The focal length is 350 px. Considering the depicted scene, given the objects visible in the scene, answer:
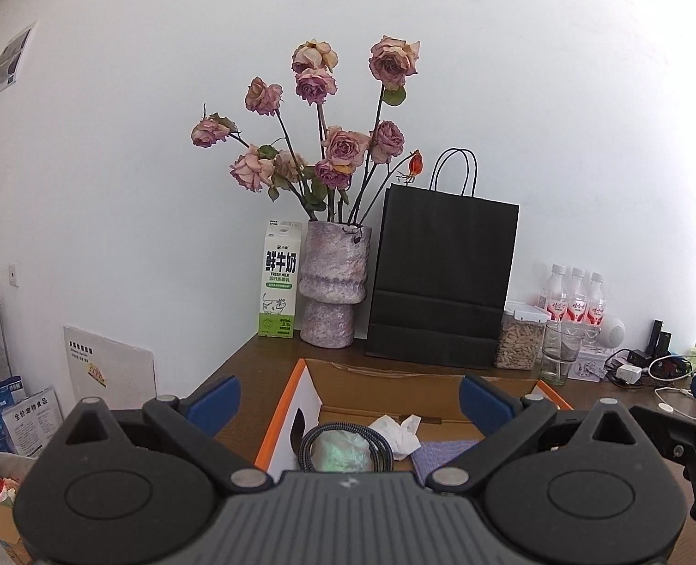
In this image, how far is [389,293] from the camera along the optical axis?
2.067ft

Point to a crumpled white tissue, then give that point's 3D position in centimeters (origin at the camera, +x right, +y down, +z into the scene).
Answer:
(400, 434), at (5.6, 16.4, 34.5)

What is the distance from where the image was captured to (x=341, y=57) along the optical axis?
67.0cm

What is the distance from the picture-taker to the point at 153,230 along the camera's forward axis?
77.9 cm

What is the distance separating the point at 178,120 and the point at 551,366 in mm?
1017

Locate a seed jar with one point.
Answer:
(520, 339)

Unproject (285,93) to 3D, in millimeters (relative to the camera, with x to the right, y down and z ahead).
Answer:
(-144, -432, 696)

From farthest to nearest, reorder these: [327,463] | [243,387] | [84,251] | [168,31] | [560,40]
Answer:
[84,251], [168,31], [560,40], [243,387], [327,463]

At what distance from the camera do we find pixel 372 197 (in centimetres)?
68.9

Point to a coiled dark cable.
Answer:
(349,434)

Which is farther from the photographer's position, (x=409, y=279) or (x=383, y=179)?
(x=383, y=179)

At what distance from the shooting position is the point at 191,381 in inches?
32.76

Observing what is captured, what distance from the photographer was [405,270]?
625 millimetres

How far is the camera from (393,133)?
1.736 feet

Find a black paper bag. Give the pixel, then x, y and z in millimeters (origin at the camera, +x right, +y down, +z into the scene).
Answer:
(441, 284), at (173, 2, 621)

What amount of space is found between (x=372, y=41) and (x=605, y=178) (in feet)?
2.12

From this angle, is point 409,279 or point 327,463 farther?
point 409,279

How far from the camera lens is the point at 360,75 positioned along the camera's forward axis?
67.4 centimetres

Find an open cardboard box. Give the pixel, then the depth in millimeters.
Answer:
(381, 390), 419 millimeters

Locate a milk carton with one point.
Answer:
(280, 279)

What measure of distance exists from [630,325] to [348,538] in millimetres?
993

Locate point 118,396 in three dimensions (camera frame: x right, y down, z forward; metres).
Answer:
(-0.731, 0.355, 0.873)

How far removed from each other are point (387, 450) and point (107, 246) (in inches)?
36.08
